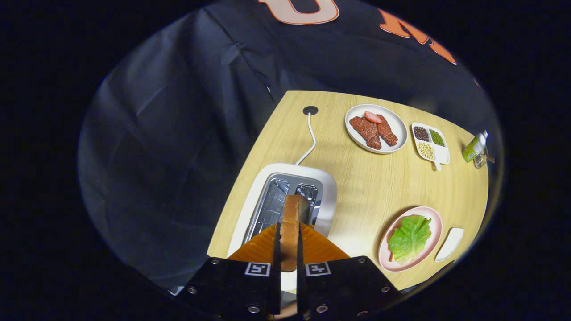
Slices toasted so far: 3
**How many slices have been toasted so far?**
3 slices have been toasted so far.

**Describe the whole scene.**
A gripper holds a brown slice, which looks like bread, over a white toaster on a light wooden table. Around it are a round plate of reddish-brown food, a pink-rimmed dish of green leaves, a small divided dish and a green bottle. Dark fabric with large orange letters is behind the table.

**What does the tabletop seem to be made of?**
The tabletop seems to be made of light-coloured wood.

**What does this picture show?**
It shows a gripper holding what looks like a slice of bread above a toaster on a table set with plates of food.

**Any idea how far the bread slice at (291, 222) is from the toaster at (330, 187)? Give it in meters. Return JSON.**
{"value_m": 0.088}

